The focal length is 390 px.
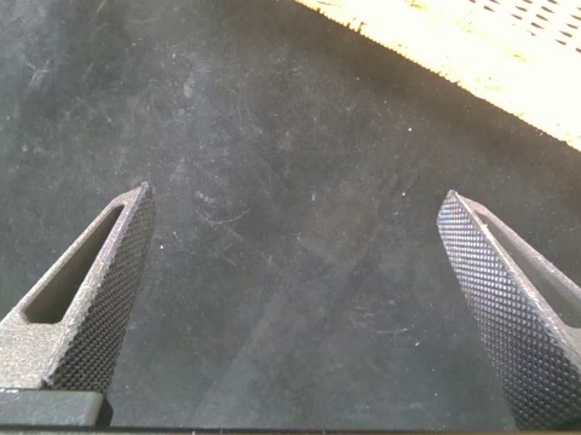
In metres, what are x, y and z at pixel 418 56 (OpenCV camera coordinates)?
(0.076, -0.096, 0.239)

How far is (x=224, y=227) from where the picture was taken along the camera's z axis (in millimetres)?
262

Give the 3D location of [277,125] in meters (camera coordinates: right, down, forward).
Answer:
(-0.009, -0.061, 0.259)

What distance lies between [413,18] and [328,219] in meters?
0.120

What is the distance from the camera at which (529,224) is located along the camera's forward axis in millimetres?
234

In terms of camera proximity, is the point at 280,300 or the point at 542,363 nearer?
the point at 542,363

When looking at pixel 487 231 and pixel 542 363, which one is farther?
pixel 487 231

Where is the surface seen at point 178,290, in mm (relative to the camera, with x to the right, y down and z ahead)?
(-77, 50, 265)

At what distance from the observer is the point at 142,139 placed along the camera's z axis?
0.892 feet

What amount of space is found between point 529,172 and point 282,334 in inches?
6.97

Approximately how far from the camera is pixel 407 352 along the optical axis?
0.243m

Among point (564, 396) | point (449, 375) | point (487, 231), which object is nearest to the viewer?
point (564, 396)

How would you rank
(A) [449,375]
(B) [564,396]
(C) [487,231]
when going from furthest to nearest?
(A) [449,375], (C) [487,231], (B) [564,396]

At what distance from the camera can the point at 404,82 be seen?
0.812 ft

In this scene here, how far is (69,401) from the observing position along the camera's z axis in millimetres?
65

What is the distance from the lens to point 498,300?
0.098 m

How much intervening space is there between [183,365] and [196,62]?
20.9 cm

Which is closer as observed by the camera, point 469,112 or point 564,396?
point 564,396

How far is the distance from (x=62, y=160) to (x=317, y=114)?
0.189 metres

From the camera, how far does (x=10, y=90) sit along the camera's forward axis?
11.32 inches

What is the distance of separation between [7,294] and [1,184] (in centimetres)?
8.4

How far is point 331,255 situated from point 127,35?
21.2 cm

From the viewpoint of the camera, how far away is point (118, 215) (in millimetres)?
112
